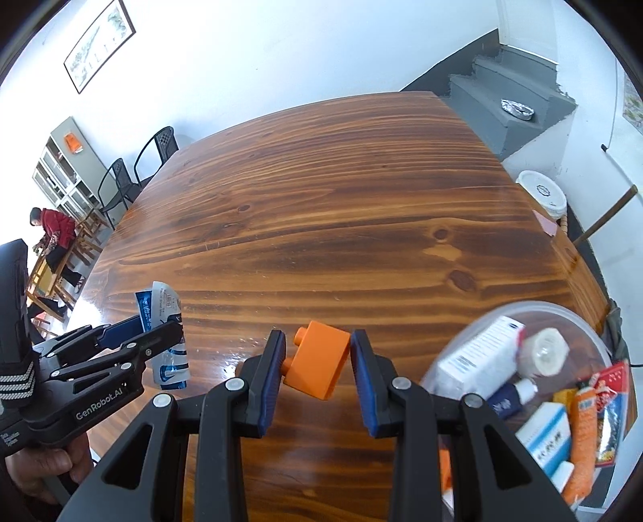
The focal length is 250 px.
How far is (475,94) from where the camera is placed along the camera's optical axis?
92.3cm

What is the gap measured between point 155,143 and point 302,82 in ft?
4.62

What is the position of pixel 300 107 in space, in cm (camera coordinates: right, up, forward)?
(-5.2, 52.4, 64.4)

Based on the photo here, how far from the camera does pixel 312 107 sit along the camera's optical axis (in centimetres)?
61.1

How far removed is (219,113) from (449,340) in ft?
7.42

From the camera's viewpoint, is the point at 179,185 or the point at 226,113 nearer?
the point at 179,185

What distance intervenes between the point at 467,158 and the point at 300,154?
30.4 centimetres

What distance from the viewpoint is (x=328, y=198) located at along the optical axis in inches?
13.12

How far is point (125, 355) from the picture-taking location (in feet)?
0.35

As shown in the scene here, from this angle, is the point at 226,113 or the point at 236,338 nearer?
the point at 236,338

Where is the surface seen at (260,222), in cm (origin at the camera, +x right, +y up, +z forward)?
(-8.1, 7.5, 34.4)

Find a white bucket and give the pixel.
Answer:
(541, 192)

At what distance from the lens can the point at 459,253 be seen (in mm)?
232

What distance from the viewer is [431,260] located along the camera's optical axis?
0.780ft

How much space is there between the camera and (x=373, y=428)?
0.208 ft

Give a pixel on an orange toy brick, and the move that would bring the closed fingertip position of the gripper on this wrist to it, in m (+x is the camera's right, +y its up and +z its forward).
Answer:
(320, 363), offset (0.000, -0.001, -0.029)

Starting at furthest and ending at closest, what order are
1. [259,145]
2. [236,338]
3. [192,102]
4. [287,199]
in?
[192,102] → [259,145] → [287,199] → [236,338]

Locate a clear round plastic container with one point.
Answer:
(576, 320)

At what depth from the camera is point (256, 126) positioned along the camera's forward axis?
63.3 centimetres

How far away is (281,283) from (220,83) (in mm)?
2061
